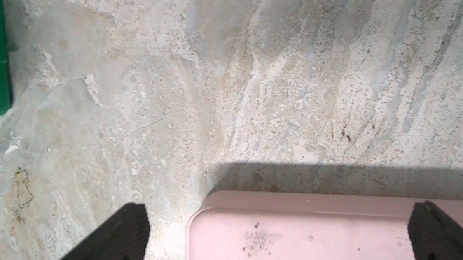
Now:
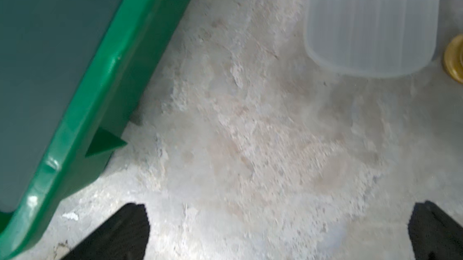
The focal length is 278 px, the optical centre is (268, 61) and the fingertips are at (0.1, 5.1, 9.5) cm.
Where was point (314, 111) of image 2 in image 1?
out of view
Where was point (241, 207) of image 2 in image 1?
[119, 48]
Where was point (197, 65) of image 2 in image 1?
out of view
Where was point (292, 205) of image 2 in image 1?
[152, 18]
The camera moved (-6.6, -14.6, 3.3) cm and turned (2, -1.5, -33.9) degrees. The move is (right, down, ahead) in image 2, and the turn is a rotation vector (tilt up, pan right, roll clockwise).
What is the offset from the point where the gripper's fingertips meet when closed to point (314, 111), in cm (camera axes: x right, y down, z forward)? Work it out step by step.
Same point in image 1: out of view, so can't triangulate
Depth ≈ 17.6 cm
Right of the camera ≈ 2.9 cm
Down from the camera ≈ 2.9 cm
Offset = (right, down, depth) − fingertips = (2.9, 2.9, 17.6) − (0.1, 5.1, 9.5) = (2.8, -2.2, 8.1) cm
Is that point where the fingertips would close? no
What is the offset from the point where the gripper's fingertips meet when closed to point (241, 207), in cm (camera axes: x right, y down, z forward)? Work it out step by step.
Same point in image 1: (119, 48)
Lens distortion: small
With the camera's turn undone = (119, 48) rotated by (-2, 1.5, 33.9) degrees = (158, -20)
Parallax in y = -20 − 207 = -227 px
Pixels from centre = -20 − 61 = -81 px
Depth = (focal length × move down − pixels from centre × move ahead) ÷ parallax = (278 × (-14.6) − (-81) × 3.3) ÷ (-227) = (-4058.8 − (-267.3)) ÷ (-227) = -3791.5 ÷ (-227) = 16.7 cm
Right of the camera ≈ -1.7 cm
Down from the camera ≈ 8.2 cm
Offset = (right, down, depth) − fingertips = (-1.7, 8.2, 16.7) − (0.1, 5.1, 9.5) = (-1.8, 3.1, 7.2) cm
Is that point where the fingertips would close? no
